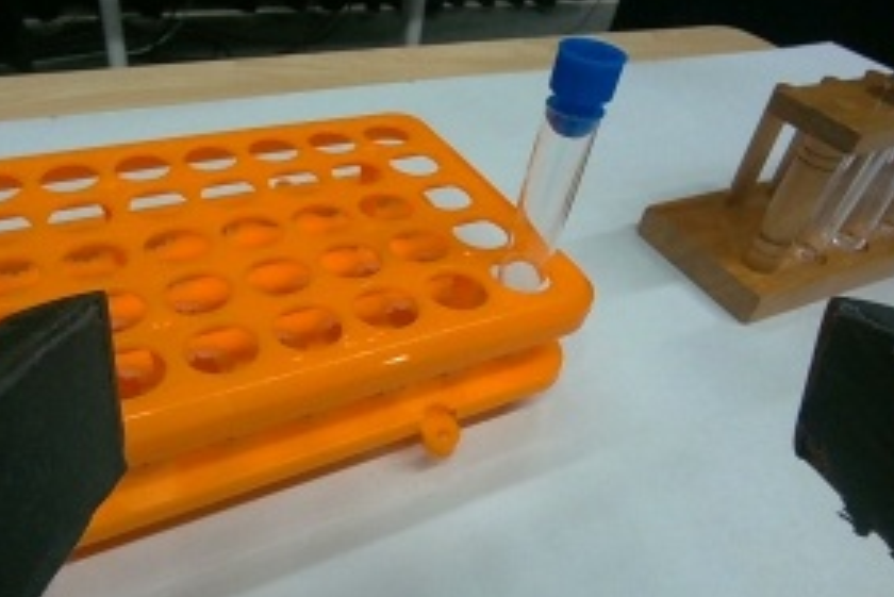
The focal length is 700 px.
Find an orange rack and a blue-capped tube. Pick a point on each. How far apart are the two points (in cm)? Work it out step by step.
Orange rack: pixel (285, 247), depth ≈ 20.4 cm
Blue-capped tube: pixel (589, 65), depth ≈ 15.9 cm
Difference across the image ≈ 8.6 cm
Depth difference = 20.4 - 15.9 = 4.5 cm
Distance = √(difference across the image² + depth difference²) = √(8.6² + 4.5²) = 9.7 cm
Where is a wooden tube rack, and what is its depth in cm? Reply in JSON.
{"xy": [723, 234], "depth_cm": 30.0}
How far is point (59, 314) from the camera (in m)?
0.077
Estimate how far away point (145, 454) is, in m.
0.156
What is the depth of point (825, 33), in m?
1.080
